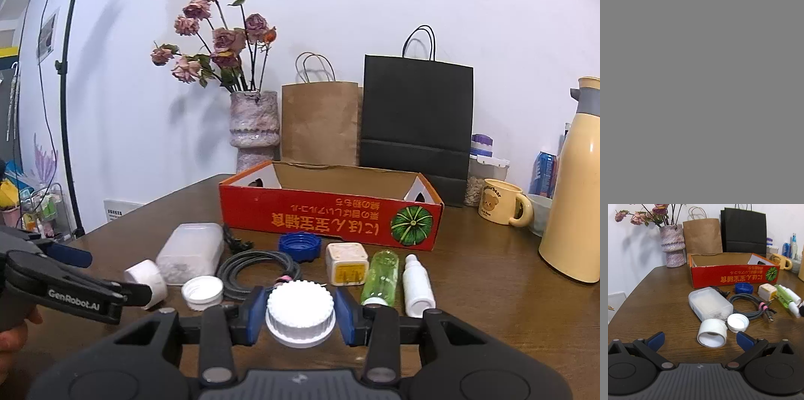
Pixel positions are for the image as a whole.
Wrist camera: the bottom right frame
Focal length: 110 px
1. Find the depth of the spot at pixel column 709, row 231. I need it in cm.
53.6 centimeters
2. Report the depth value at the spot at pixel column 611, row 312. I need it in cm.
82.9 centimeters
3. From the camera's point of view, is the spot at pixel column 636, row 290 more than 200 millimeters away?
Yes
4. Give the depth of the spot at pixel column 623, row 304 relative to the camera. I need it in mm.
307 millimeters
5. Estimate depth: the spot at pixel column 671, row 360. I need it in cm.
15.9 centimeters
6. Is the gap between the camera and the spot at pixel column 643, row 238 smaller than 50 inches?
Yes
